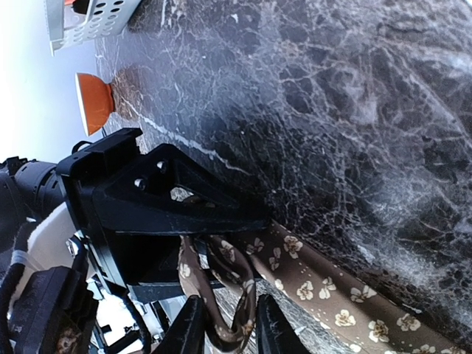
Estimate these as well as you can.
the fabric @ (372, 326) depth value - 73 mm
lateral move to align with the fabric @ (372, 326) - Right: 54 mm
